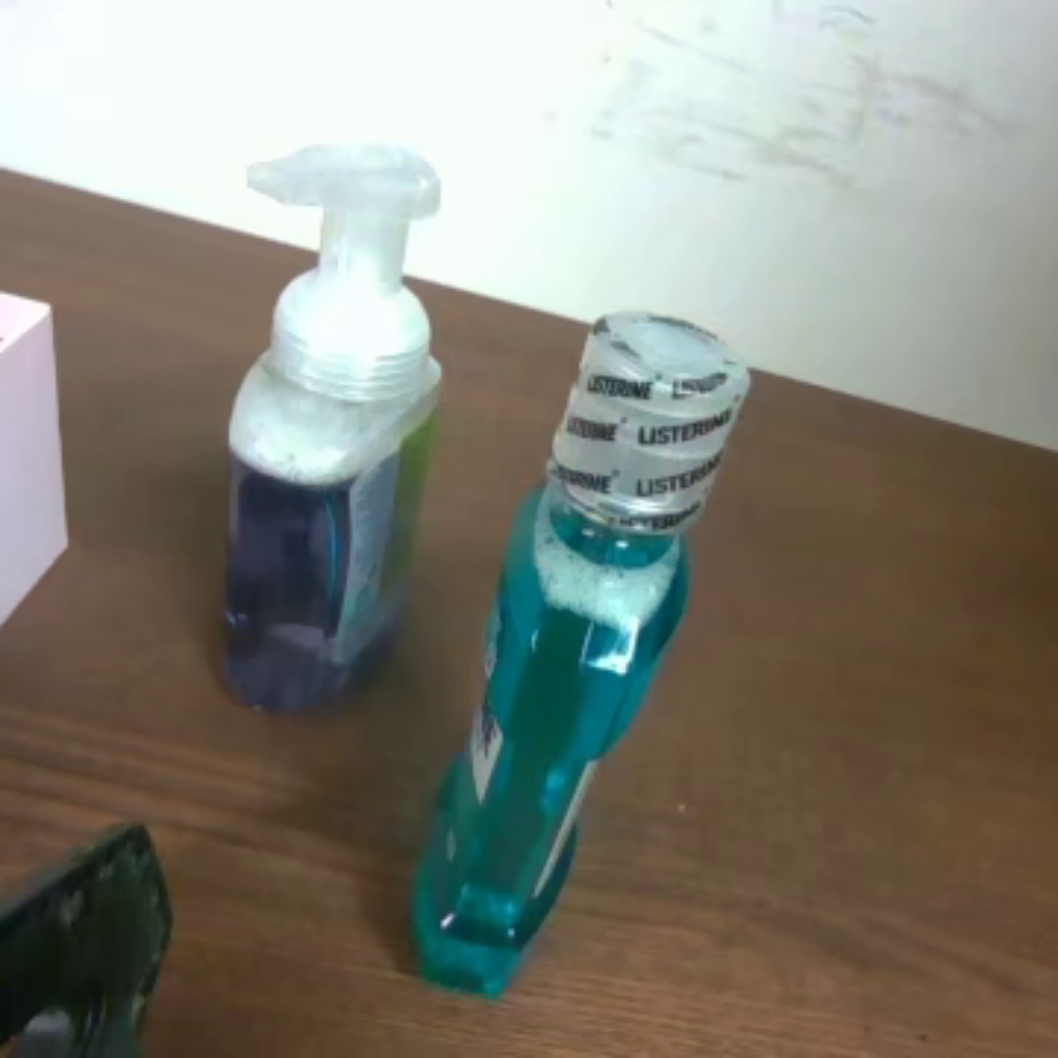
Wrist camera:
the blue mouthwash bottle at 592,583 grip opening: 1.4 inches
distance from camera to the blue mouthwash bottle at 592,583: 7.3 inches
